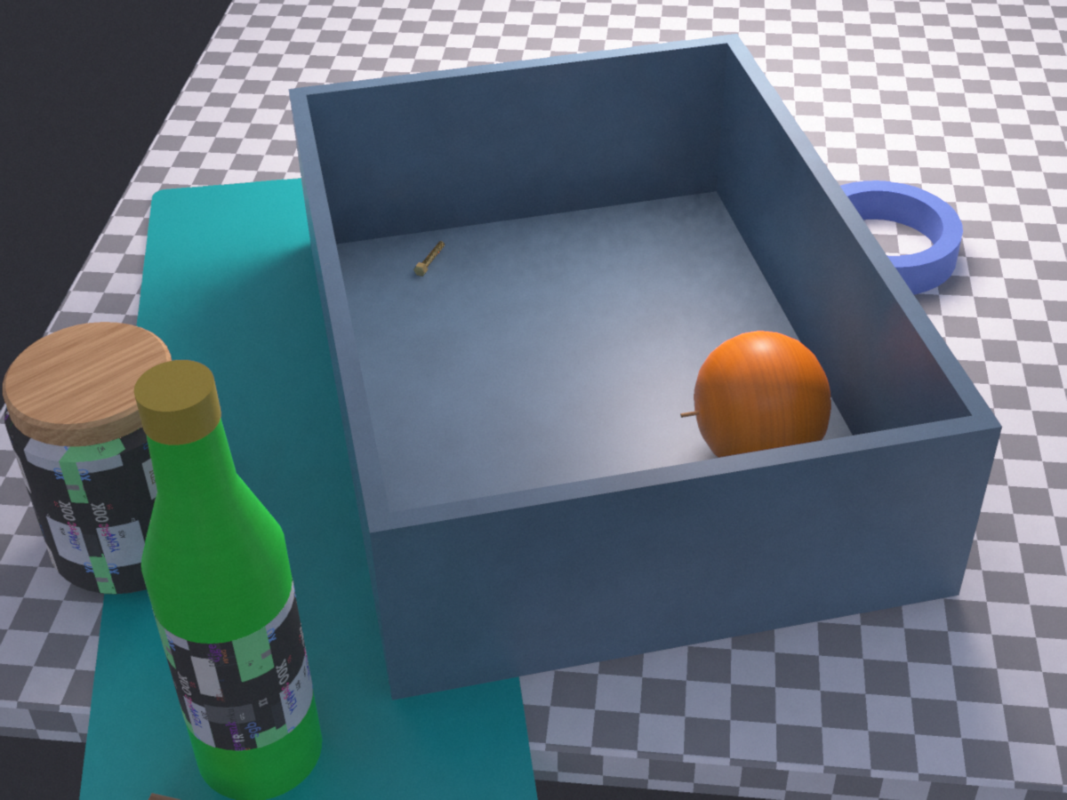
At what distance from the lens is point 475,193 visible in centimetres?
102.1

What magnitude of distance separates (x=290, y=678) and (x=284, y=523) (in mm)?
183

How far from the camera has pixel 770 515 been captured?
2.318ft

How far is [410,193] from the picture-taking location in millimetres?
1009

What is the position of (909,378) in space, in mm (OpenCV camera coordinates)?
(196, -11, 774)

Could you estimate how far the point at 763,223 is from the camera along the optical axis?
38.20 inches

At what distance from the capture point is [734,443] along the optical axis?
0.806 m

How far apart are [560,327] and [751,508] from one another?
281 mm

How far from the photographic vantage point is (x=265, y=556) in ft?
2.005

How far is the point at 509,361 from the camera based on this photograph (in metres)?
0.926

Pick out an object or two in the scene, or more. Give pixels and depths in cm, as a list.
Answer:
- jar (86,449): 72.1 cm
- bottle (223,597): 60.3 cm

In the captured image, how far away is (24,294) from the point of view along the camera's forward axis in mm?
2531

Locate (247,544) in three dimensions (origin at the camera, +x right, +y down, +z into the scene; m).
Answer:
(-0.116, 0.059, 0.603)

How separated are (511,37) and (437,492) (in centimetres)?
54.5

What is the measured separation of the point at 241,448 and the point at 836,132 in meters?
0.527

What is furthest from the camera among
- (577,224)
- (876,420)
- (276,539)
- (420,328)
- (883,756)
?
(577,224)

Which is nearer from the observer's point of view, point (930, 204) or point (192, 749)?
point (192, 749)

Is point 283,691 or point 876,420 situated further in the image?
point 876,420
